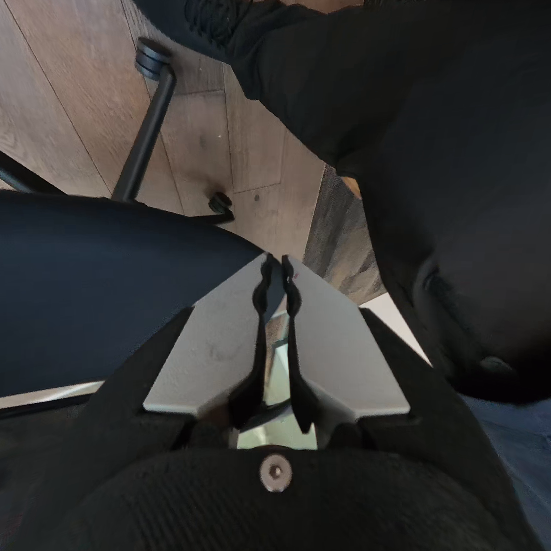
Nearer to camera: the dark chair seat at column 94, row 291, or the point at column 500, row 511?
the point at column 500, row 511
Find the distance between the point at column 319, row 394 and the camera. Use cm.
6.7 centimeters
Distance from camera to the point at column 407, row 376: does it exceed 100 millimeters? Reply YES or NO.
NO
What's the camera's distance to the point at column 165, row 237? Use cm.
34.5 centimeters
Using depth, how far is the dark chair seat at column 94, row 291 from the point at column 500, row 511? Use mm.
398 millimeters
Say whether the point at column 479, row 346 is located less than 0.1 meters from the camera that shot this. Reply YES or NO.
NO
